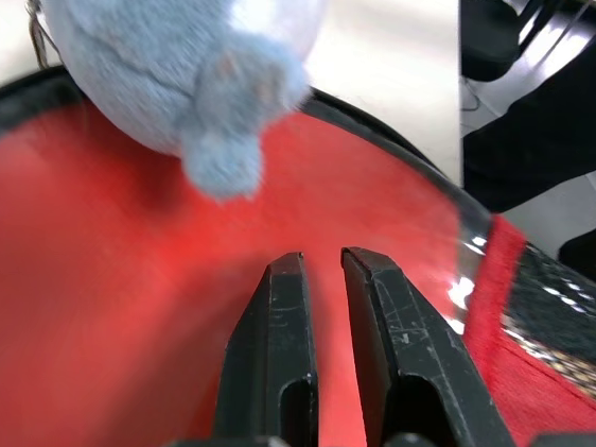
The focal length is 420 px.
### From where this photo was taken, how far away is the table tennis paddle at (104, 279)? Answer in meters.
0.104 m.

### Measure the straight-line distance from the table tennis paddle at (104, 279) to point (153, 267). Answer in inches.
0.5 in.

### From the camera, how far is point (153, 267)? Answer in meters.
0.110 m.

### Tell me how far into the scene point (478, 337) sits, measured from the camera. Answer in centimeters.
12.4 cm.

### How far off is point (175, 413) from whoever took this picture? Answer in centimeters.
9.3 cm.

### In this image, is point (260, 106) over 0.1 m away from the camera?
No.

